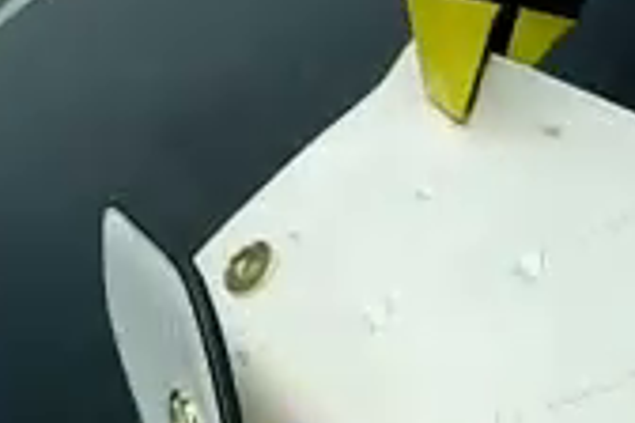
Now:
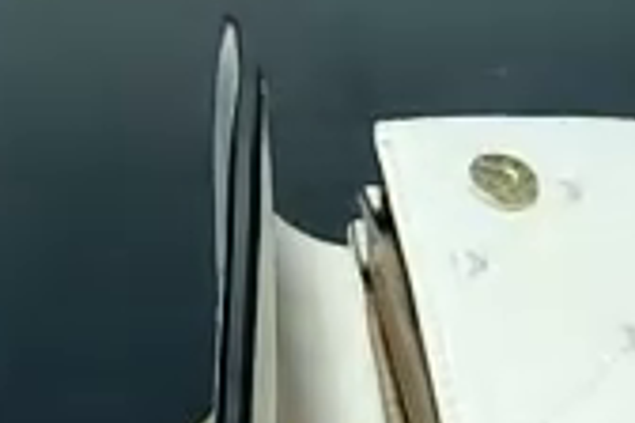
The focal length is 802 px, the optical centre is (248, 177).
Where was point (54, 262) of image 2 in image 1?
out of view
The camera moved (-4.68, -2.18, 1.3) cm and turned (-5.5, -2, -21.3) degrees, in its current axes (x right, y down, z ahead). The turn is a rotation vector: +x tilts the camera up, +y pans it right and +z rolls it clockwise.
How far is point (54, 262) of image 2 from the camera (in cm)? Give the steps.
Match in image 1: out of view, so can't triangulate
Depth ≈ 34.0 cm
